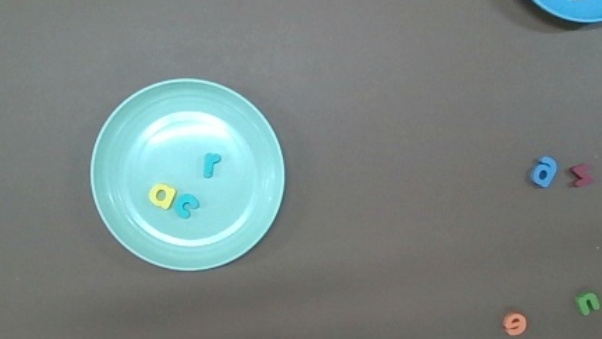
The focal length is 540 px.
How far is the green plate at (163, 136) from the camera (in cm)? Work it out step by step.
True size ≈ 19.7 cm
Edge pixels: (91, 175), (283, 175)
Size in the image = 283 - 91 = 192 px
Distance = focal length × true size / size in the image = 540 × 19.7 / 192 = 55.4 cm
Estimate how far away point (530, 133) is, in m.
0.621
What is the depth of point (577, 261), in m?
0.641
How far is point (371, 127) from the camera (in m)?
0.599
